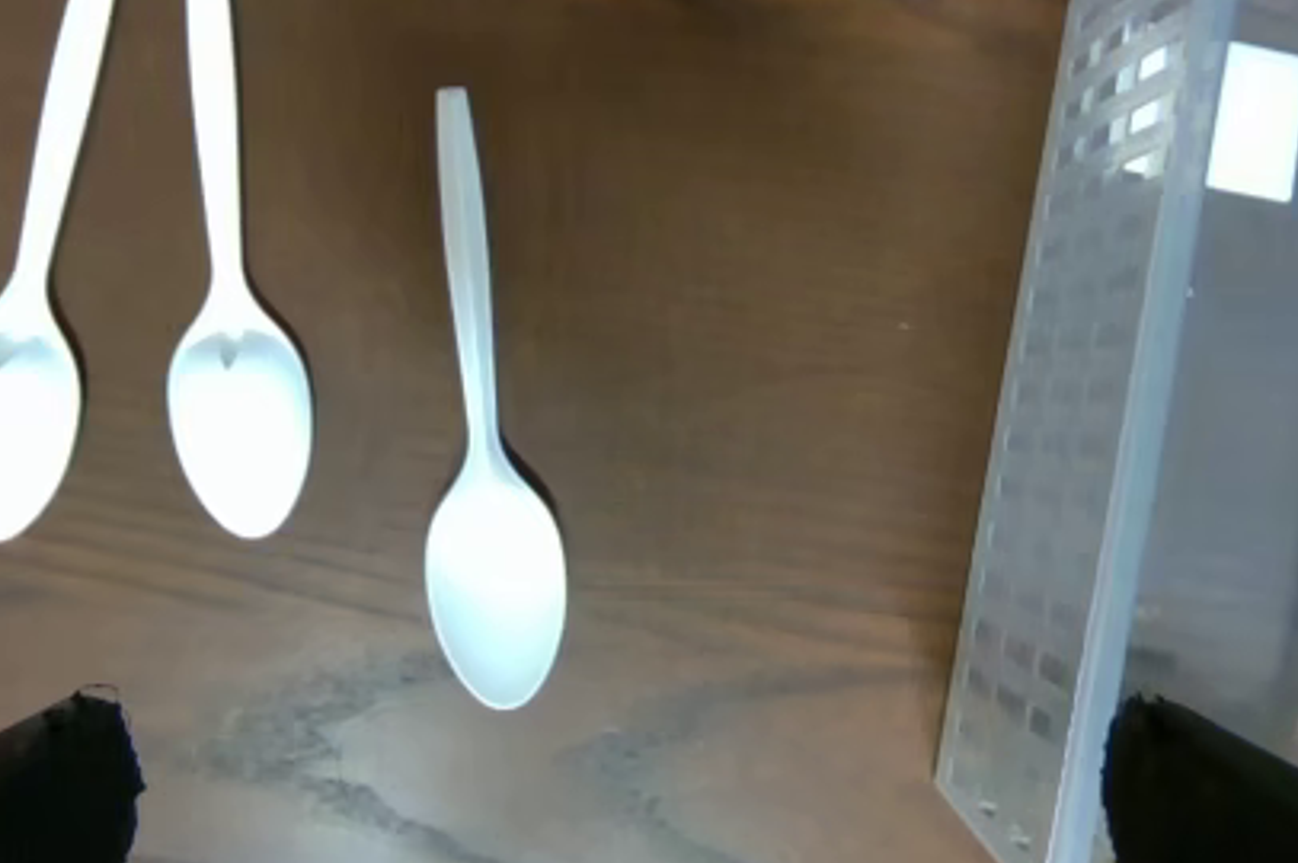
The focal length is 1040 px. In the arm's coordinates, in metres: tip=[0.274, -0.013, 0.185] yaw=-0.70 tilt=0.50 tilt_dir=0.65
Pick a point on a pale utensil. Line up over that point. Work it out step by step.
Pale utensil: at (7, 385)
Going straight down, the gripper lands at: (524, 530)
Error right in the picture: about -0.138 m
Error up in the picture: about 0.038 m
Picture right, in the arm's axes = (cos(yaw), sin(yaw)) = (cos(-0.70), sin(-0.70)) = (0.765, -0.644)
Picture up, in the arm's axes = (-sin(yaw), cos(yaw)) = (0.644, 0.765)
Move = error right * picture right + error up * picture up = -0.138 * (0.765, -0.644) + 0.038 * (0.644, 0.765) = (-0.081, 0.118) m
Goal = tip + move = (0.274, -0.013) + (-0.081, 0.118) = (0.193, 0.105) m
Distance to move = sqrt((-0.081)^2 + 0.118^2) = 0.143 m
Lined up already (within 0.02 m)? 0.143 >= 0.02, so no
